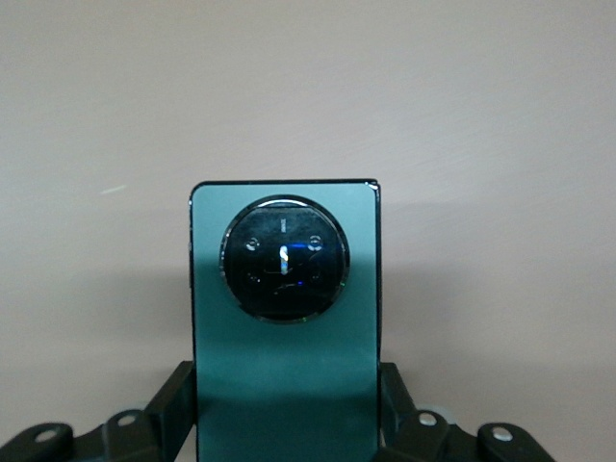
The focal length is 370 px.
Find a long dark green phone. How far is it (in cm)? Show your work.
Position in the image: (285, 252)
Opposite edges: (192, 322), (378, 320)
Apparent size = sqrt((378 - 192)**2 + (322 - 320)**2) = 186 px
Real size ~ 6.6 cm
Distance from the camera = focal length * real size / apparent size = 370 * 6.6 / 186 = 13.1 cm
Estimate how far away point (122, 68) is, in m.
0.19
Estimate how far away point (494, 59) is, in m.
0.18
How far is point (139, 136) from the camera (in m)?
0.19
